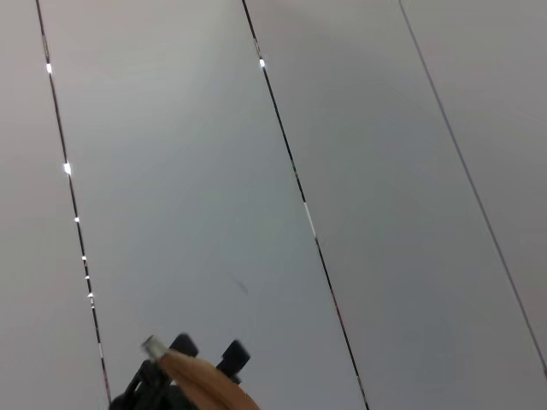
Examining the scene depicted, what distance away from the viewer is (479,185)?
0.855 meters

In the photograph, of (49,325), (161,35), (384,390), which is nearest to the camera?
(49,325)

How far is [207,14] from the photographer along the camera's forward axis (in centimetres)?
103.3

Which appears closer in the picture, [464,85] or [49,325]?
[49,325]

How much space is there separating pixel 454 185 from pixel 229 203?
0.385m

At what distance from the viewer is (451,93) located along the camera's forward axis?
0.886m

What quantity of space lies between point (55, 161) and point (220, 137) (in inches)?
11.09

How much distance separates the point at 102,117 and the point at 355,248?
495 mm

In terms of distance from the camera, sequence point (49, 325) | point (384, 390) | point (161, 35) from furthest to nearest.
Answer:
1. point (161, 35)
2. point (384, 390)
3. point (49, 325)

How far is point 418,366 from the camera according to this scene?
85.4 cm

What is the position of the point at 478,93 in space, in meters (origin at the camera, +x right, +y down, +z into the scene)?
(0.332, -0.189, 0.872)

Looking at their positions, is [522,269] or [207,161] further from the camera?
[207,161]

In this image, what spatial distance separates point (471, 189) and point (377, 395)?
37.8 centimetres

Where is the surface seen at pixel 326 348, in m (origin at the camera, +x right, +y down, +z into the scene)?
(0.080, 0.244, 0.888)

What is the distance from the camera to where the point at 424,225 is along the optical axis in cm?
87.8

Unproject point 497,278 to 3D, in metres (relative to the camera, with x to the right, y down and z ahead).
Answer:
(0.347, 0.116, 0.831)

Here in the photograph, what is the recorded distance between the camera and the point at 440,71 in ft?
2.944

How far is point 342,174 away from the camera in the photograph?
938 millimetres

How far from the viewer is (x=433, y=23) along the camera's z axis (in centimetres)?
91.1

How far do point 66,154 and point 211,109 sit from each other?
267 mm

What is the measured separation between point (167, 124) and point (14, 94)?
24.9 cm

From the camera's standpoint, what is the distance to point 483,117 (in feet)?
2.836

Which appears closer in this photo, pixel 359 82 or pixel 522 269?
pixel 522 269
